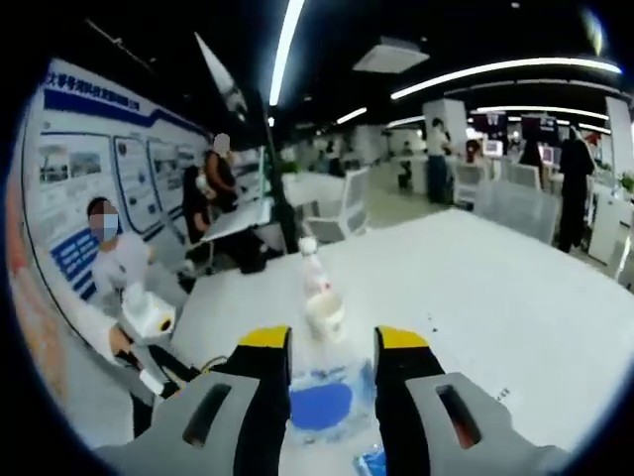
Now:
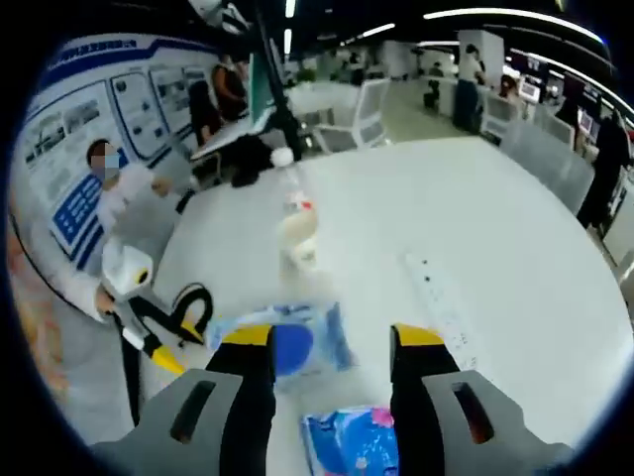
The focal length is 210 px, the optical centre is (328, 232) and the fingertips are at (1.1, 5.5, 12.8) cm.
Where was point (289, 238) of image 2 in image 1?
[320, 311]
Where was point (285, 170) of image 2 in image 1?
[308, 255]
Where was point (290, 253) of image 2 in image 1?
[320, 324]
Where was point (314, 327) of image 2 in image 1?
[352, 383]
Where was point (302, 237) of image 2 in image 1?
[331, 311]
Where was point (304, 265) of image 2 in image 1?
[332, 335]
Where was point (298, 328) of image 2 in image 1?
[337, 386]
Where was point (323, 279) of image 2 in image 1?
[349, 346]
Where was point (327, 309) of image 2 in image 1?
[360, 367]
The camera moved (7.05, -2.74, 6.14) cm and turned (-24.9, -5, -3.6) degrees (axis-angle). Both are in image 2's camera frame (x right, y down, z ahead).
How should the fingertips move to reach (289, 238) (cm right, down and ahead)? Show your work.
Match in image 1: (320, 311)
Lens distortion: small
With the camera's turn undone = (320, 311) rotated by (24.9, 5, 3.6) degrees = (337, 216)
Shift in x = 337 − 289 = 48 px
Pixels from centre = 337 − 328 = 9 px
Depth = (focal length × move right − pixels from centre × move ahead) ÷ shift = (210 × 7.05 − 9 × 6.14) ÷ 48 = (1480.5 − 55.26) ÷ 48 = 1425.24 ÷ 48 = 29.7 cm
Right of the camera = (x − centre x) × depth ÷ focal length = (289 − 328) × 29.7 ÷ 210 = -5.5 cm
Down from the camera = (y − centre y) × depth ÷ focal length = (238 − 232) × 29.7 ÷ 210 = 0.8 cm
From the fingertips = (right, down, depth) − fingertips = (-5.5, 0.8, 29.7) − (1.1, 5.5, 12.8) = (-6.6, -4.7, 16.9) cm
Between the fingers? no
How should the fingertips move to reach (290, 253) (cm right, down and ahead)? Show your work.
Match in image 1: (320, 324)
Lens distortion: small
With the camera's turn undone = (320, 324) rotated by (24.9, 5, 3.6) degrees = (336, 227)
Shift in x = 336 − 290 = 46 px
Pixels from centre = 336 − 328 = 8 px
Depth = (focal length × move right − pixels from centre × move ahead) ÷ shift = (210 × 7.05 − 8 × 6.14) ÷ 46 = (1480.5 − 49.12) ÷ 46 = 1431.38 ÷ 46 = 31.1 cm
Right of the camera = (x − centre x) × depth ÷ focal length = (290 − 328) × 31.1 ÷ 210 = -5.6 cm
Down from the camera = (y − centre y) × depth ÷ focal length = (253 − 232) × 31.1 ÷ 210 = 3.1 cm
From the fingertips = (right, down, depth) − fingertips = (-5.6, 3.1, 31.1) − (1.1, 5.5, 12.8) = (-6.7, -2.4, 18.3) cm
Between the fingers? no
